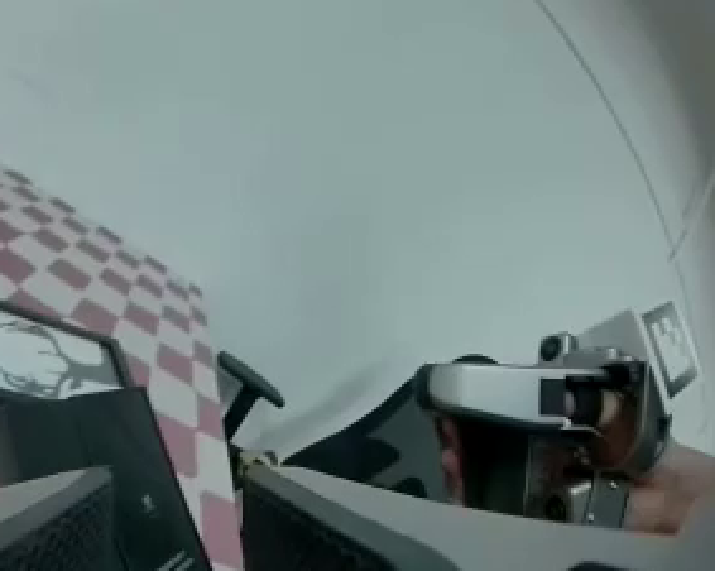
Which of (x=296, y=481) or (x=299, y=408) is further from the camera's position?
(x=299, y=408)

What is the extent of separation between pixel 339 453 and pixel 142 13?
1261 millimetres

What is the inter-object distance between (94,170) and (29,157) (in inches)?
7.03

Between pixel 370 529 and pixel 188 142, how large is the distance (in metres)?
0.943

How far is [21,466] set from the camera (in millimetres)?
119

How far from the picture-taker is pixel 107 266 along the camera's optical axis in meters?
0.612

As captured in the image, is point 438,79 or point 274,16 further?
point 438,79

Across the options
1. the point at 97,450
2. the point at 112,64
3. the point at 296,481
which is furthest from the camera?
the point at 112,64

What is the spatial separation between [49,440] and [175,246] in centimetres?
83.0

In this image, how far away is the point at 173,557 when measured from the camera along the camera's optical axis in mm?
185

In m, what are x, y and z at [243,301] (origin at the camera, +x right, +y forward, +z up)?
(-0.301, 1.015, -0.046)

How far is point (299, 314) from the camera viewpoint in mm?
1099

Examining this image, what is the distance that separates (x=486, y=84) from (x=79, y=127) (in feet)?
3.754

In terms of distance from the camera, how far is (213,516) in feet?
1.033

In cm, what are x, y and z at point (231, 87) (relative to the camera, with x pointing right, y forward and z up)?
(-27.2, 83.9, 49.1)

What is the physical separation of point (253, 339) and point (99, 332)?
656 mm

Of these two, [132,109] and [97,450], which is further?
[132,109]

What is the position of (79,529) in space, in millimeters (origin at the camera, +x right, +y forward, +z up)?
(-64, 70, -66)

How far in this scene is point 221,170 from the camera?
2.911ft

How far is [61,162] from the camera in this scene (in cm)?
70.0

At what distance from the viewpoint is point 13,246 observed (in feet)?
1.305

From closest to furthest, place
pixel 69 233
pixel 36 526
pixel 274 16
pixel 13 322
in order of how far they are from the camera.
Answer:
1. pixel 36 526
2. pixel 13 322
3. pixel 69 233
4. pixel 274 16

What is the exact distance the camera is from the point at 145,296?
0.628 metres
